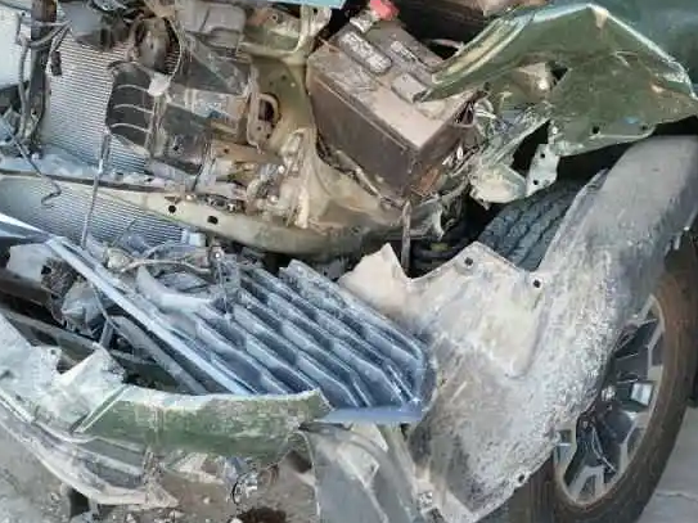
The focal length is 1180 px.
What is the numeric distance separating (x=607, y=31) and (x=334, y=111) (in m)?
0.57

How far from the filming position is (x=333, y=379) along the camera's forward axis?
213 centimetres

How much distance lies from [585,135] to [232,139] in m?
0.73

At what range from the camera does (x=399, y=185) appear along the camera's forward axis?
234 cm

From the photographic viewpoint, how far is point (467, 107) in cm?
231

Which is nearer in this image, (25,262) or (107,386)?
(107,386)

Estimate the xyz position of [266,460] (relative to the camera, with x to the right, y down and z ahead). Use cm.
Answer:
(-14, 34, 208)

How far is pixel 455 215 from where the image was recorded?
2554 millimetres

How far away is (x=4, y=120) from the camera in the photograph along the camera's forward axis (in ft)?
9.45

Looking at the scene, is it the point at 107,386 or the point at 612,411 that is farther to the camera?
the point at 612,411

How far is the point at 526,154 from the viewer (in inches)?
97.6

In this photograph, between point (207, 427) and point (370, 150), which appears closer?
point (207, 427)

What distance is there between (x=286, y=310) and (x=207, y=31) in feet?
1.98

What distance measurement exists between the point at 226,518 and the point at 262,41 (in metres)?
1.14

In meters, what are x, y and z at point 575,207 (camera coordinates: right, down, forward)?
(0.45, -0.11, 2.33)

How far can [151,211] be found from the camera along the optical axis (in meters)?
2.55

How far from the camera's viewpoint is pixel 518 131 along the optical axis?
2307 mm

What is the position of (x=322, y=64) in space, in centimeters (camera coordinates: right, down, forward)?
(-5, -40, 236)

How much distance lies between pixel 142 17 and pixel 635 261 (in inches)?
47.4

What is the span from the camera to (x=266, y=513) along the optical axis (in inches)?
113

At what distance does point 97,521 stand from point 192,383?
848 millimetres
